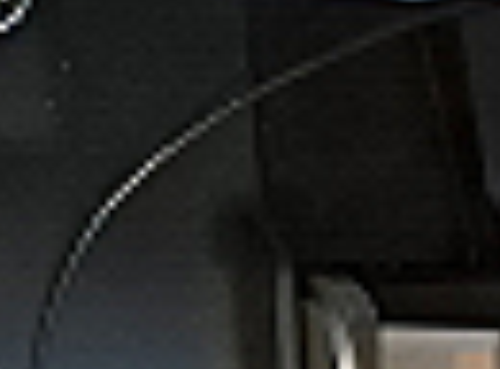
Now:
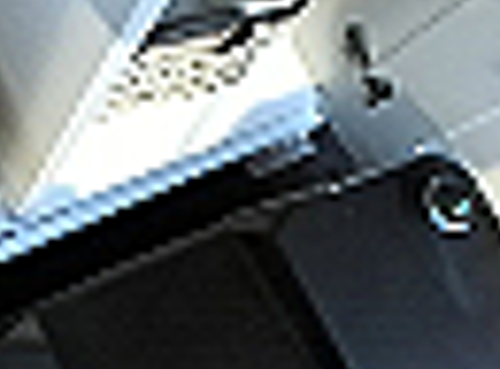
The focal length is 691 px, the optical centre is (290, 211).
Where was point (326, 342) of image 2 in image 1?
[467, 109]
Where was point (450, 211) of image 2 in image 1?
out of view
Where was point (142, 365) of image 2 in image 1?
[299, 51]
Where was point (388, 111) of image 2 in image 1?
out of view
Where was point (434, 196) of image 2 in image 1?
out of view
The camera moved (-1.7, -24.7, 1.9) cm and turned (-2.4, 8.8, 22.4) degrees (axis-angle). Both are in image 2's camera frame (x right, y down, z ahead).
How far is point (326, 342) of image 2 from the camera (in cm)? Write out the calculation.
In image 1: (467, 109)
Lens distortion: small
With the camera's turn undone = (467, 109) rotated by (2.4, -8.8, -22.4) degrees = (304, 44)
Shift in y = 44 − 342 = -298 px
Pixels from centre = 44 − 211 = -167 px
Depth = (focal length × move down − pixels from centre × move ahead) / shift = (691 × (-24.7) − (-167) × 1.9) / (-298) = (-17067.7 − (-317.3)) / (-298) = -16750.4 / (-298) = 56.2 cm
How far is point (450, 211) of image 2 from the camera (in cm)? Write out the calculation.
In image 1: out of view, so can't triangulate
Depth by eye ≈ 63.8 cm
